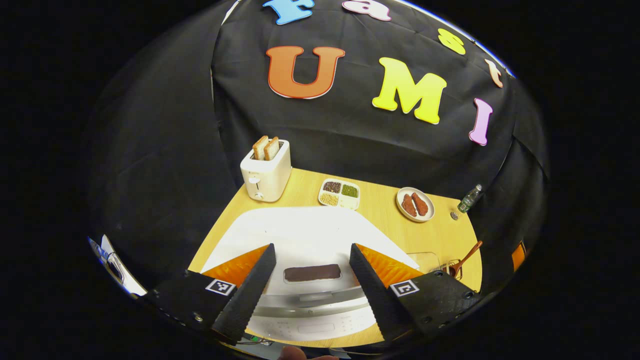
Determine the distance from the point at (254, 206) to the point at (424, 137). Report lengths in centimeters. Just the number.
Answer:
78.2
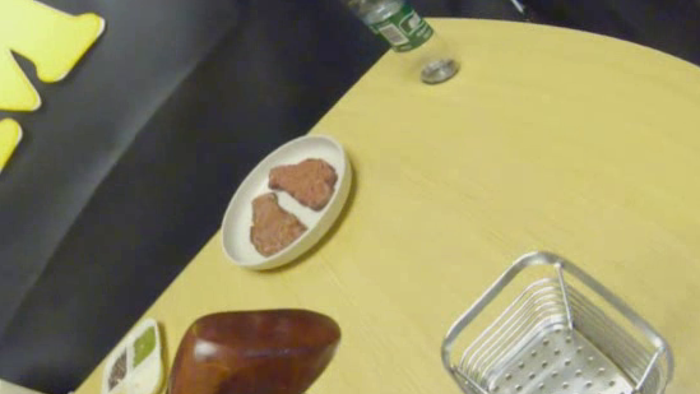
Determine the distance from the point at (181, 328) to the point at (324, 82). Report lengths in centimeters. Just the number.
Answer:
52.5
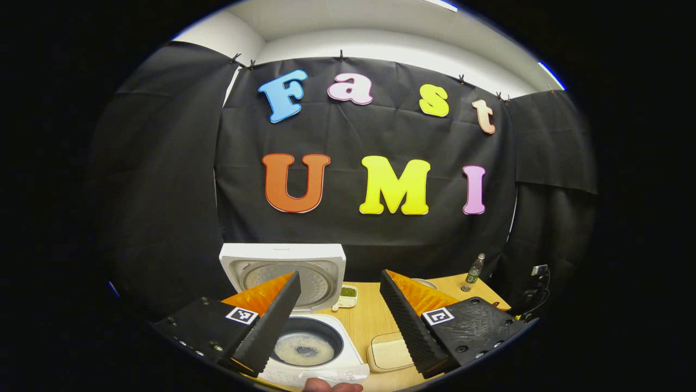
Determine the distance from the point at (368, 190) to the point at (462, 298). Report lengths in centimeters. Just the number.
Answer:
68.9
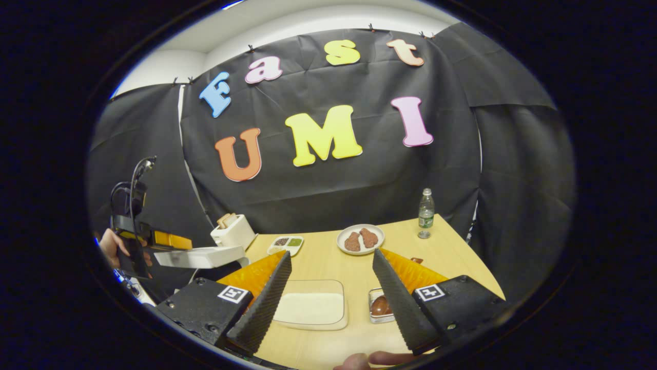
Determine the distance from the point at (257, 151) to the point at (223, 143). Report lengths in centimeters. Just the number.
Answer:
24.8
